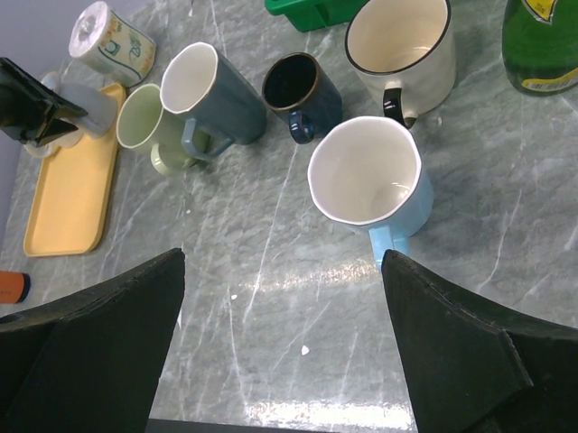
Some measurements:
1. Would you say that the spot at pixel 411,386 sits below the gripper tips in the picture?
yes
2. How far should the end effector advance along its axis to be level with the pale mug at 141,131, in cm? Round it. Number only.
31
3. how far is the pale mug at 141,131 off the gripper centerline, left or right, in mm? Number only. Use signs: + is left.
205
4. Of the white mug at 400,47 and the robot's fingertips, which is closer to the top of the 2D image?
the white mug at 400,47
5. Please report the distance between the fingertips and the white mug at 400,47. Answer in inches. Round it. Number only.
12
